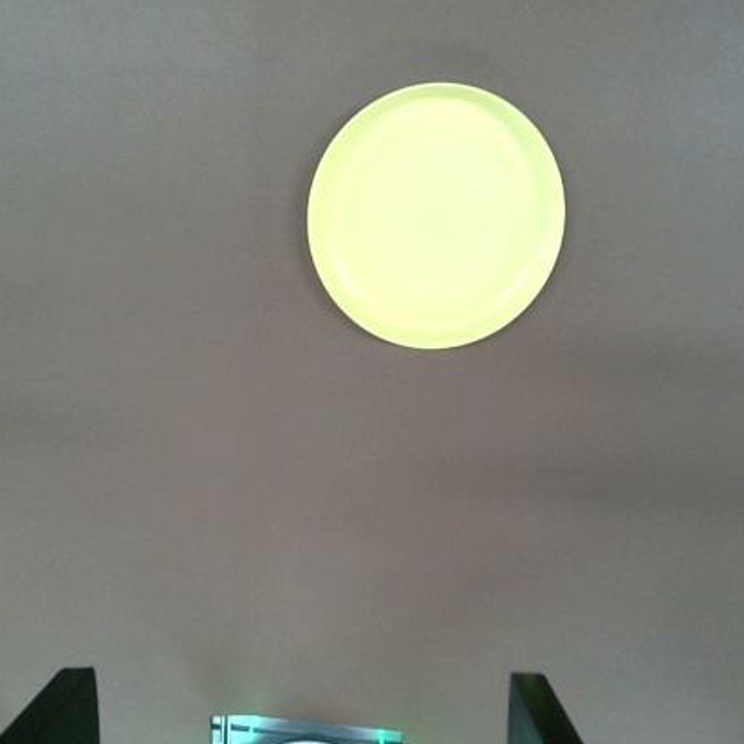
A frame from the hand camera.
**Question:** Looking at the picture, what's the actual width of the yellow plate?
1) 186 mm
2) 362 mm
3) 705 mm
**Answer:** 1

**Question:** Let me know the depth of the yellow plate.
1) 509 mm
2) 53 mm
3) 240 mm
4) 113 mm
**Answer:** 1

